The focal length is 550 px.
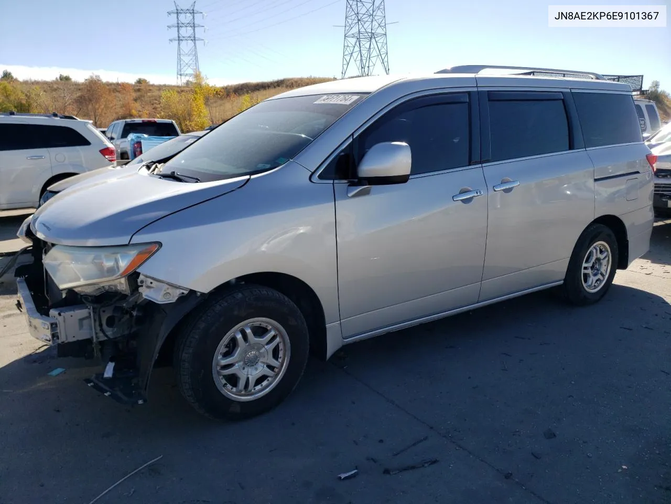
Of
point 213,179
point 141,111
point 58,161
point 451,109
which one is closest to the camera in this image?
point 213,179

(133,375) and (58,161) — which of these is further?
(58,161)

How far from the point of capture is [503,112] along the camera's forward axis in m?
4.29

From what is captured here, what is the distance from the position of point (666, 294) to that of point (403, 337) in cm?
312

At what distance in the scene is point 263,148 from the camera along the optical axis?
363 centimetres

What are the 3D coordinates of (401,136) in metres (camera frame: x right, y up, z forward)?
(0.44, 0.78, 3.73)

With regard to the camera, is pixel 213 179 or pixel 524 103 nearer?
pixel 213 179

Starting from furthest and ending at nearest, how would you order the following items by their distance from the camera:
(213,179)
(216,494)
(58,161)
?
1. (58,161)
2. (213,179)
3. (216,494)

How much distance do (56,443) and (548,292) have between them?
4570 millimetres

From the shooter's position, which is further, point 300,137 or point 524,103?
point 524,103

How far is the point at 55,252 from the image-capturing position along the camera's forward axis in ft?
10.1

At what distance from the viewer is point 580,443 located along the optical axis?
3105 millimetres

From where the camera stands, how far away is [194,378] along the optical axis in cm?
299

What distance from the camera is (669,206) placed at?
8133 millimetres

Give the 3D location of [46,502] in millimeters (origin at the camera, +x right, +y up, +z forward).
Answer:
(-1367, -1181, 2615)

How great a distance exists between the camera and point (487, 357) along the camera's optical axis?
13.9ft

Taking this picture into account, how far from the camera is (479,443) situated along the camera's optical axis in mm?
3109

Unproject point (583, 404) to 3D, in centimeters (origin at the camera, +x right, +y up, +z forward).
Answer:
(158, -97, 353)

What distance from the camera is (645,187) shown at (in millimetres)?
5426

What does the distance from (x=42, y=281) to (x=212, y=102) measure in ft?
187

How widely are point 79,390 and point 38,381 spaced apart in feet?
1.13

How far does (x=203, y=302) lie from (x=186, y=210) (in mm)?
506

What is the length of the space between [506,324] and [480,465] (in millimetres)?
2160
